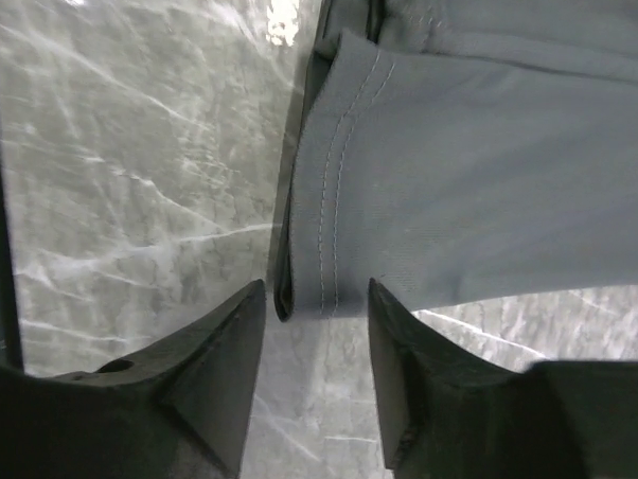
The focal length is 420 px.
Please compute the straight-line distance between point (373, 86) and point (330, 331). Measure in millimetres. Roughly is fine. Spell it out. one hundred two millimetres
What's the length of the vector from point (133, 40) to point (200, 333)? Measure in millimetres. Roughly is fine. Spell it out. eighty-nine millimetres
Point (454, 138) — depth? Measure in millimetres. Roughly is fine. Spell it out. one hundred fifty-eight millimetres
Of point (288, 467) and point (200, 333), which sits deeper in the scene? point (288, 467)
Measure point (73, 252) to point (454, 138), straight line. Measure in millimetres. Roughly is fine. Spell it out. one hundred forty-one millimetres
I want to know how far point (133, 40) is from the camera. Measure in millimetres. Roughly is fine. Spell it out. one hundred twenty-three millimetres
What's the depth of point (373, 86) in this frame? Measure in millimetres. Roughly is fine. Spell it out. one hundred thirty-four millimetres
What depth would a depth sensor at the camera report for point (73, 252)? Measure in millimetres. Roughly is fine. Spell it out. one hundred thirty-eight millimetres
